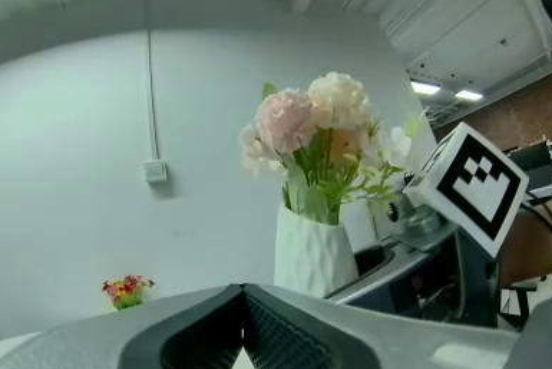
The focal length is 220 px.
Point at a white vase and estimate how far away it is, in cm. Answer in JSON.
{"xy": [316, 263], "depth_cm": 15.2}
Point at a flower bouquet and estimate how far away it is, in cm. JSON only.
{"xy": [125, 293], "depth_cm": 65.4}
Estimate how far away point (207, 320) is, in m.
0.076
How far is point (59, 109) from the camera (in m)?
0.836
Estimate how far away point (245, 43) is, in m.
1.173
